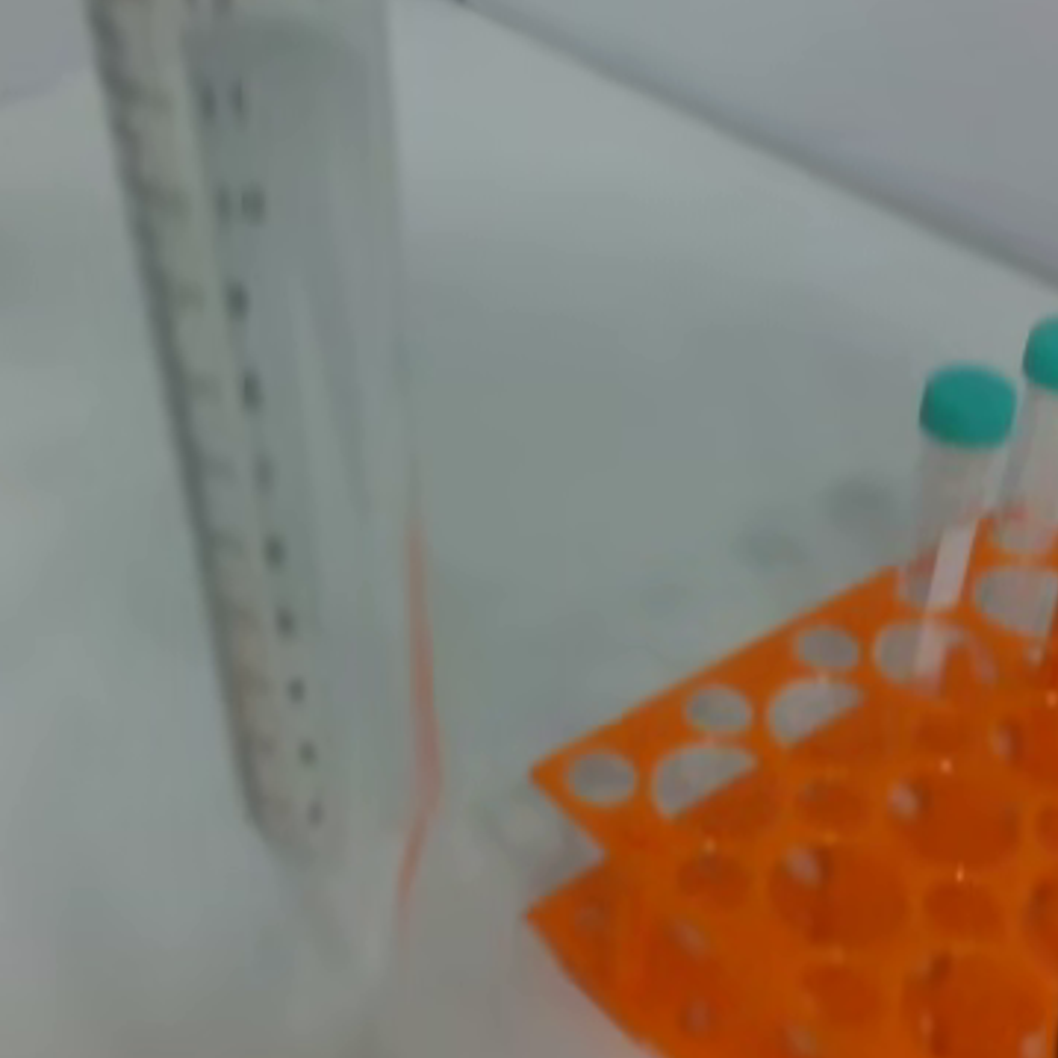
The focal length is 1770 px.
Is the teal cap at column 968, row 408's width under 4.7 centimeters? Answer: yes
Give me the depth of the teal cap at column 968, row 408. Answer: around 41.2 centimeters
